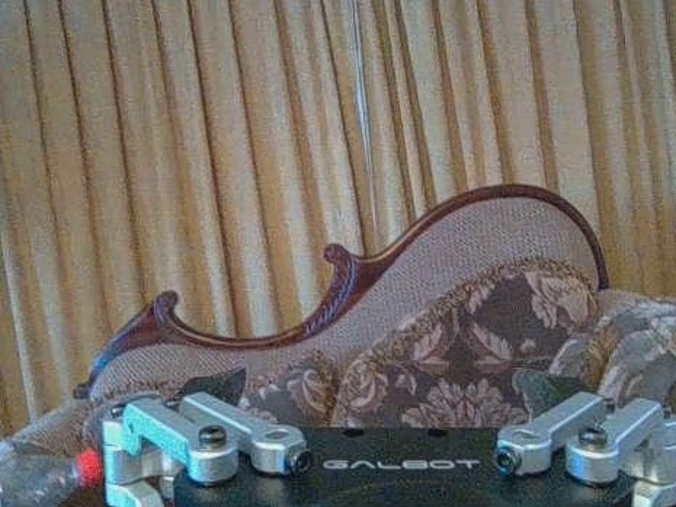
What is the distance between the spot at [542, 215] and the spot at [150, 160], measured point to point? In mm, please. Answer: 1546mm
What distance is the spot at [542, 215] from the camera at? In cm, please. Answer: 170.1cm
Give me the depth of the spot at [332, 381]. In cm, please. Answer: 160.8cm
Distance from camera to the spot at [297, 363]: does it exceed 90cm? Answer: yes
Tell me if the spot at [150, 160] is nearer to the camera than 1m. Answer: no
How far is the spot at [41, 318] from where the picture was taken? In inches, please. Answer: 95.4in
